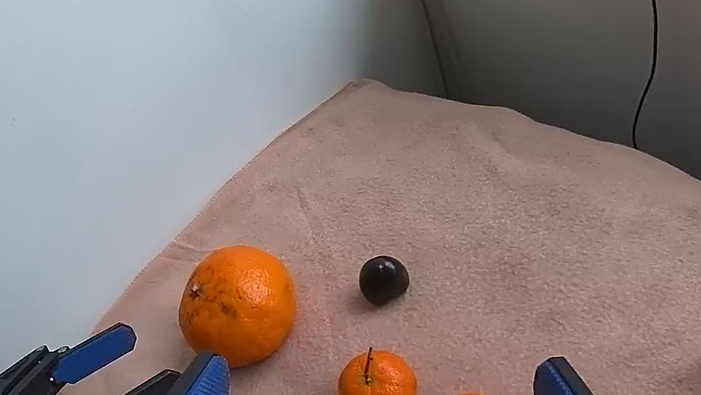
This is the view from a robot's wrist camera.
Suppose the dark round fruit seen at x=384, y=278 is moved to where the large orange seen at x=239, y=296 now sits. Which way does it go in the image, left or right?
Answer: left
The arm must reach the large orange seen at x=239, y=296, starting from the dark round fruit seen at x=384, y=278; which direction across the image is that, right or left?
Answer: left
